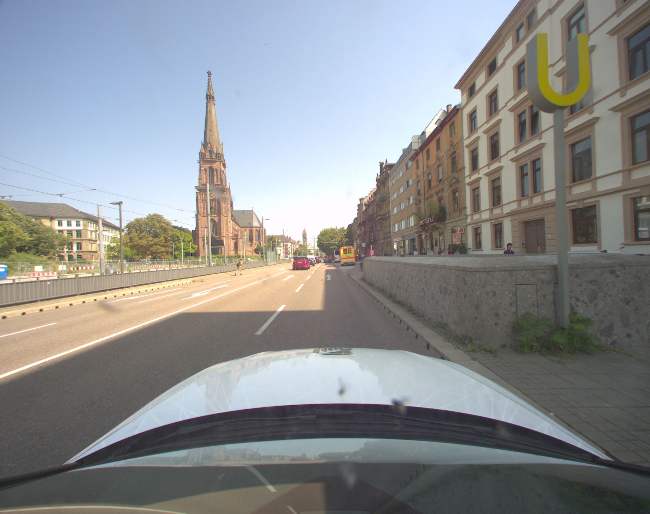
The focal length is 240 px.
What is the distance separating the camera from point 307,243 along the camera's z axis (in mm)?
73365

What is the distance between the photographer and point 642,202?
10.6 meters

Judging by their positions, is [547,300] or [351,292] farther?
[351,292]

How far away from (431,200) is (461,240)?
218 inches

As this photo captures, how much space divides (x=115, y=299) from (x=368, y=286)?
461 inches

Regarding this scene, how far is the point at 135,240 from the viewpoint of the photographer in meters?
79.7

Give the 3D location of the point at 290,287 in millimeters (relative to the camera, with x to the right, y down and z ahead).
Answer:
(-1976, 1613, 12393)

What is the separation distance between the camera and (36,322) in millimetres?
6867

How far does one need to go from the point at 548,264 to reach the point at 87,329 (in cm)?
926

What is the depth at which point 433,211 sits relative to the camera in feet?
90.0

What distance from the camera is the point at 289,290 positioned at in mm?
11464

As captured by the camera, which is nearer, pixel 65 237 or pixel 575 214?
pixel 575 214

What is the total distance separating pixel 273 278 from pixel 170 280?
7255 mm

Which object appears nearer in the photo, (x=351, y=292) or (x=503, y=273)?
(x=503, y=273)

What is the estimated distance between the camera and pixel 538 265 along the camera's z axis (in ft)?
12.0

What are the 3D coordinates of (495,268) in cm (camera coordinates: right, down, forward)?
(252, 19, 368)

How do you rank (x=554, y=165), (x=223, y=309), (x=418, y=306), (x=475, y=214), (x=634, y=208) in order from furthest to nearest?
(x=475, y=214) → (x=634, y=208) → (x=223, y=309) → (x=418, y=306) → (x=554, y=165)

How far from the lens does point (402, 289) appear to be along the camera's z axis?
23.6 ft

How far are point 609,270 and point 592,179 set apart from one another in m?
12.8

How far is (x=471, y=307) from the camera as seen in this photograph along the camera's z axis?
3.69 m

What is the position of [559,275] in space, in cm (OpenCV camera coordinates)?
(336, 28, 355)

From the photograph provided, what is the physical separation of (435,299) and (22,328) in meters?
10.0

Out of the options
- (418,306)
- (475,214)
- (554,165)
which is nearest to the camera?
(554,165)
